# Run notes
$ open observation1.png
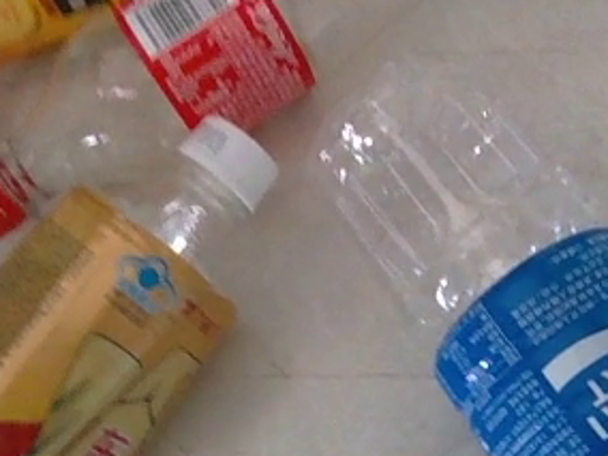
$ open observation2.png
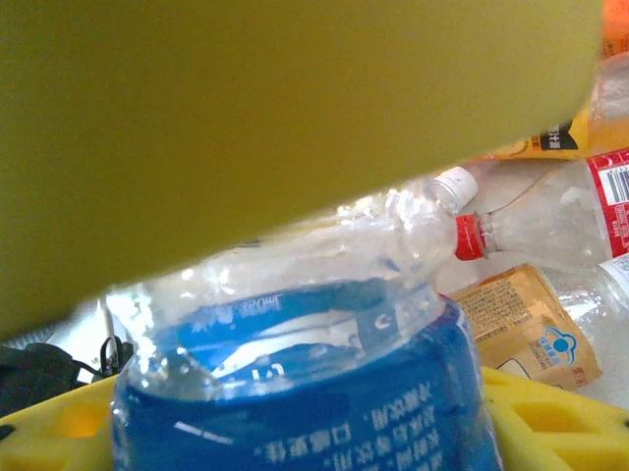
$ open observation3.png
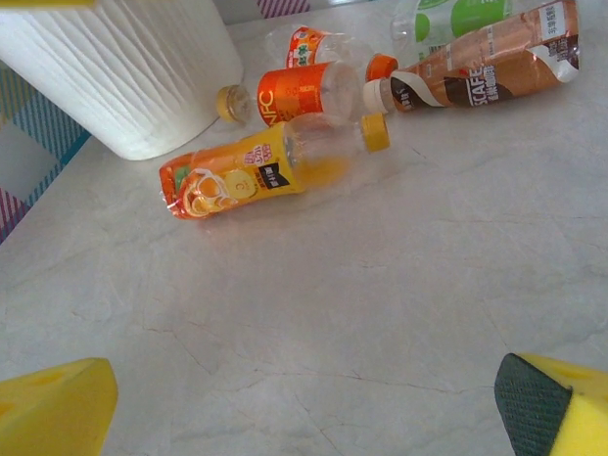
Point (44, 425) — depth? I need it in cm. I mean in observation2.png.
approximately 6.4 centimeters
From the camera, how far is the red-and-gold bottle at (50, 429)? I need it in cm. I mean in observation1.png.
approximately 22.4 centimeters
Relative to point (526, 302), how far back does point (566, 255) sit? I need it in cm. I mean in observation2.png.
approximately 2.9 centimeters
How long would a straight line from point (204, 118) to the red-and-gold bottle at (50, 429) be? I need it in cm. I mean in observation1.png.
approximately 10.8 centimeters
